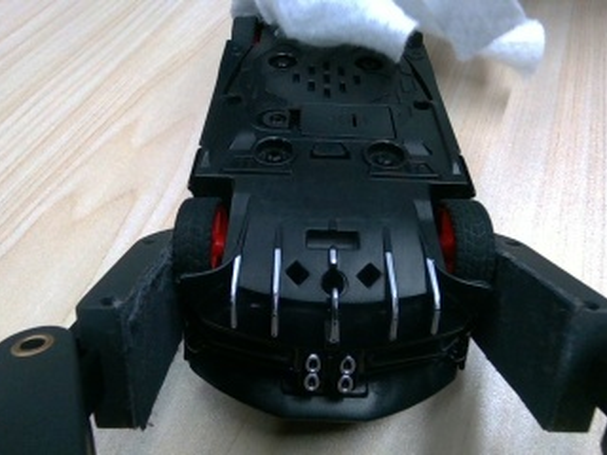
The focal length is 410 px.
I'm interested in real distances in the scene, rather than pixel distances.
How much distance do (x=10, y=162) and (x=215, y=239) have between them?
133mm

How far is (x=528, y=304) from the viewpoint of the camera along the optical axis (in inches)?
2.82

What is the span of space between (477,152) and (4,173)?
180 millimetres

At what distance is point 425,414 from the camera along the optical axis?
0.103 meters

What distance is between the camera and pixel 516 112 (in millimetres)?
155

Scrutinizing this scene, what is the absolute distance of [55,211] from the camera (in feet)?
0.479

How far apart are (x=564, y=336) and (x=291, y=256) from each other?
0.045m

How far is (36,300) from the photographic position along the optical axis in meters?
0.127

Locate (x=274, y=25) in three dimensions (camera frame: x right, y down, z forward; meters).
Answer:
(-0.009, -0.062, 0.125)

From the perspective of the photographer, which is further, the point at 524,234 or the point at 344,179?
the point at 524,234

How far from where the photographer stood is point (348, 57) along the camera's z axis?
11.8 centimetres

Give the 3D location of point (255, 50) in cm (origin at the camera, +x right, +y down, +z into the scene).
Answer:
(-1.4, -5.2, 12.0)

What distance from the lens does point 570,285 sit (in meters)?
0.067

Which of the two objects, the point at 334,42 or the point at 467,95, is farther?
the point at 467,95

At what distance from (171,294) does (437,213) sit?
0.056 meters

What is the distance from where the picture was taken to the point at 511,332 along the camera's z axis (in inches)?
3.01

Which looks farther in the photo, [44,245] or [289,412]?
[44,245]
